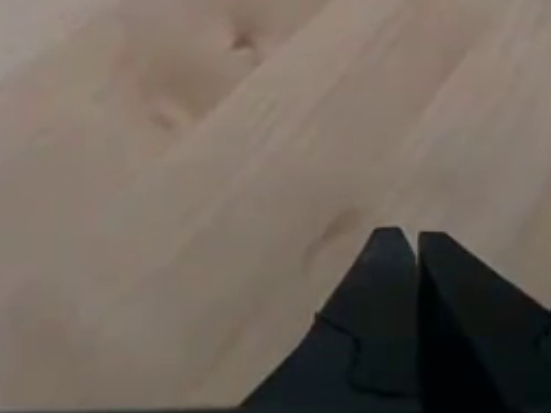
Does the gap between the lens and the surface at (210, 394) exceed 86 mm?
Yes.
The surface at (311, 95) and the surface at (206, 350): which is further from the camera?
The surface at (311, 95).
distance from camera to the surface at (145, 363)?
About 156 mm.
